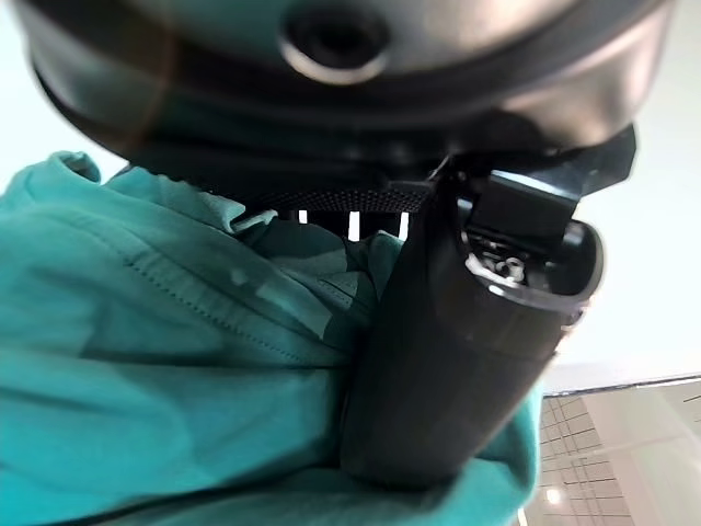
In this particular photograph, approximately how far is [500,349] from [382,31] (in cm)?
6.2

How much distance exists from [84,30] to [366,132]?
0.049 m

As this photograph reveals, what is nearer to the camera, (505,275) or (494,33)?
(494,33)

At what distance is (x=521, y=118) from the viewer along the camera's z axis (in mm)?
64

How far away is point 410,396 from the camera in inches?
3.51

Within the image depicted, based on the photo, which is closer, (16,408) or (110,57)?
(110,57)

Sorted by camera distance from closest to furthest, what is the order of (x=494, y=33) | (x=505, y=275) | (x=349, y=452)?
1. (x=494, y=33)
2. (x=505, y=275)
3. (x=349, y=452)

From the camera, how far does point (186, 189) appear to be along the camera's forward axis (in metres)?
0.114

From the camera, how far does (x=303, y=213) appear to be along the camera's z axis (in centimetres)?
12.3

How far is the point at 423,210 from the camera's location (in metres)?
0.087

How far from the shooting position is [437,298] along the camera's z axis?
0.243 ft

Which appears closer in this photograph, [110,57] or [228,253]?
[110,57]

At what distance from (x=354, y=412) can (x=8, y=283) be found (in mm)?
103

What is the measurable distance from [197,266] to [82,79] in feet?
0.180

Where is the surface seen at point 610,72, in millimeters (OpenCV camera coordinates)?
(41, -34, 55)

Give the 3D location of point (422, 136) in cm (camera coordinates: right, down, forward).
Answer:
(1.1, -2.9, 6.8)

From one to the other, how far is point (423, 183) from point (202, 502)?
0.354 ft

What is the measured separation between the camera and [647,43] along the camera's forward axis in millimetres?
49

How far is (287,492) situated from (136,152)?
9.9cm

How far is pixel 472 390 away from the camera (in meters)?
0.081

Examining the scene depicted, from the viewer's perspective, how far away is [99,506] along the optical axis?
100 mm

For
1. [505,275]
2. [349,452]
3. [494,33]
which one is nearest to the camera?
[494,33]

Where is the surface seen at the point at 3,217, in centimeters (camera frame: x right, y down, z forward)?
(-11.1, -1.8, 10.0)
